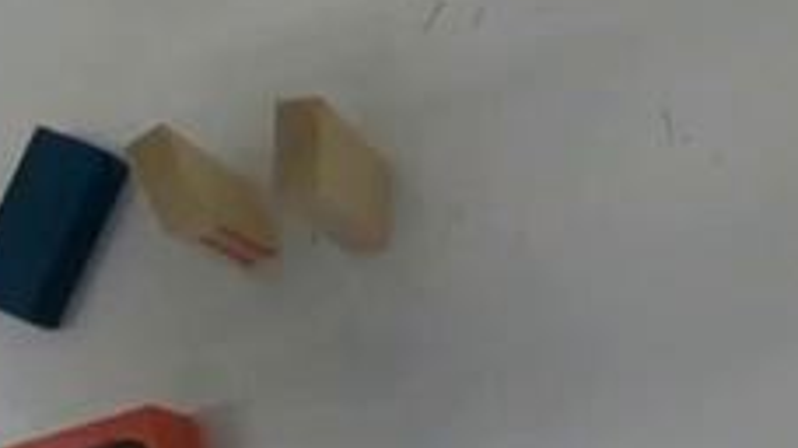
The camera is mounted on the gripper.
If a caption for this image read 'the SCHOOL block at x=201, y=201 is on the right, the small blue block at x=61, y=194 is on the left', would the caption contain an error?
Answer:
No
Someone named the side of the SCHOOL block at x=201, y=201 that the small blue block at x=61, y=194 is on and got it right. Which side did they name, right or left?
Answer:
Left
